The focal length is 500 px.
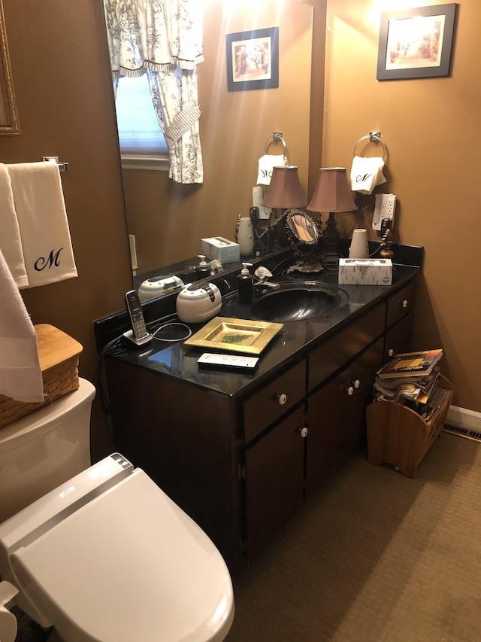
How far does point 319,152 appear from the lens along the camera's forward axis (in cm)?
248

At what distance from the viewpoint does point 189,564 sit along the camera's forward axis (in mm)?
1175

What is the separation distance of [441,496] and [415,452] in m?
0.19

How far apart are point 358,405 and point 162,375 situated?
98cm

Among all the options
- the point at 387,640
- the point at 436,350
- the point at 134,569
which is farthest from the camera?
the point at 436,350

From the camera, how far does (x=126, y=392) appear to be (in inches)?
63.2

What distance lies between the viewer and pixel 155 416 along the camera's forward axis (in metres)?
1.55

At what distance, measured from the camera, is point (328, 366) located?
1.75m

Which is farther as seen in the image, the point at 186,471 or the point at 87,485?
the point at 186,471

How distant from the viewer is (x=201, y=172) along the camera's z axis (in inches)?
80.8

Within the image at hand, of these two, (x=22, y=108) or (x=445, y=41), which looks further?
(x=445, y=41)

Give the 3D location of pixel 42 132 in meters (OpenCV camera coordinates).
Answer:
(-0.52, -0.50, 1.32)

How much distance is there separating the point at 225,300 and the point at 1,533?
113cm

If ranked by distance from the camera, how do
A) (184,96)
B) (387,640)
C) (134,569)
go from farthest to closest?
(184,96) → (387,640) → (134,569)

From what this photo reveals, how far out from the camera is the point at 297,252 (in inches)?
90.7

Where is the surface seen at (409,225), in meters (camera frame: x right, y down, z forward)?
(0.79, -0.44, 2.33)

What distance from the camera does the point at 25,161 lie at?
1297 millimetres

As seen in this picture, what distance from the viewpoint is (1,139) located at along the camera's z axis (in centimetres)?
124

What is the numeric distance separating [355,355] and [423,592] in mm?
827

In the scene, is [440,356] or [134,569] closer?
[134,569]

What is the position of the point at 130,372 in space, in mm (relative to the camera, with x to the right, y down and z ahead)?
(-343, 161, 1555)

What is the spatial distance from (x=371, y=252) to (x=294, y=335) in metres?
1.02

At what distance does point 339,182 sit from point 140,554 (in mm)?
1695
